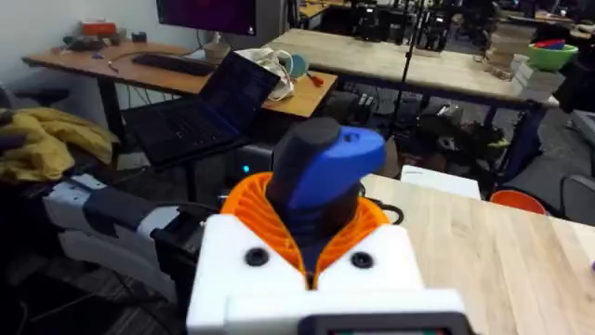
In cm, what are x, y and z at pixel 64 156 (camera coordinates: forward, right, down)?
(136.9, -95.6, -2.3)

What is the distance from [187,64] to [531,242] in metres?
1.509

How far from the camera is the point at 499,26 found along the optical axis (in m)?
2.037

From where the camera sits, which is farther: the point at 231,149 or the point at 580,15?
the point at 580,15

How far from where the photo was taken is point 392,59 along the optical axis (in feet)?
7.227

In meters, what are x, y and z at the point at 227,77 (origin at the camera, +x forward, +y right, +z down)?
(1.047, -0.229, -0.261)

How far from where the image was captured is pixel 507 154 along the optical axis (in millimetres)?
1901

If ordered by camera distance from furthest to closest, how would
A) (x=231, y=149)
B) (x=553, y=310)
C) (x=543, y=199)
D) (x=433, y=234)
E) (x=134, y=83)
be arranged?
1. (x=134, y=83)
2. (x=543, y=199)
3. (x=231, y=149)
4. (x=433, y=234)
5. (x=553, y=310)

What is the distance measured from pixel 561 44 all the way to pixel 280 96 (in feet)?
4.999

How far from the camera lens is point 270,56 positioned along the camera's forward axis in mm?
1505

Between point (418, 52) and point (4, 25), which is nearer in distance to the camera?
point (4, 25)

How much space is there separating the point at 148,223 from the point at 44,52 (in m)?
1.820

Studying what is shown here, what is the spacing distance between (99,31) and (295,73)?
3.608 feet

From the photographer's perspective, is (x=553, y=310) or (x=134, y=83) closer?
(x=553, y=310)

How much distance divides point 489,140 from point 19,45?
2.584m

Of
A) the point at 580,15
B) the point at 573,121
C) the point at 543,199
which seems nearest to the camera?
the point at 543,199

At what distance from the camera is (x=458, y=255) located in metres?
0.682

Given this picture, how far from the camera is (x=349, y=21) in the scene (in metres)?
3.574

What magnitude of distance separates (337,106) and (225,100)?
1615mm

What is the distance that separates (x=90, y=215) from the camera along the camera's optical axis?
1.355 feet

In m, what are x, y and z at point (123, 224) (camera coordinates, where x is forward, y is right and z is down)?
(0.398, -0.209, 0.073)

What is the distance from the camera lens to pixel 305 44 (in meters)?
2.318

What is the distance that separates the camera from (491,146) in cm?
208.0
